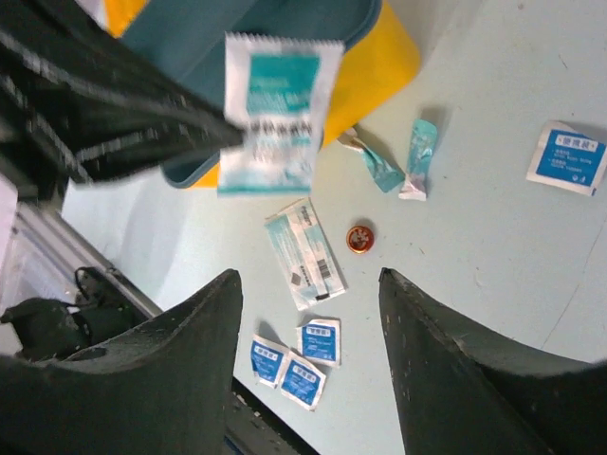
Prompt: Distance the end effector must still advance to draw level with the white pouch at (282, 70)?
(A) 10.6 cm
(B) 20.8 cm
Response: (A) 10.6 cm

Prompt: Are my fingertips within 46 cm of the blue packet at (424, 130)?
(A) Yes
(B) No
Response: (A) Yes

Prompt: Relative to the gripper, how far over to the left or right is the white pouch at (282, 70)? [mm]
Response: Left: 14 mm

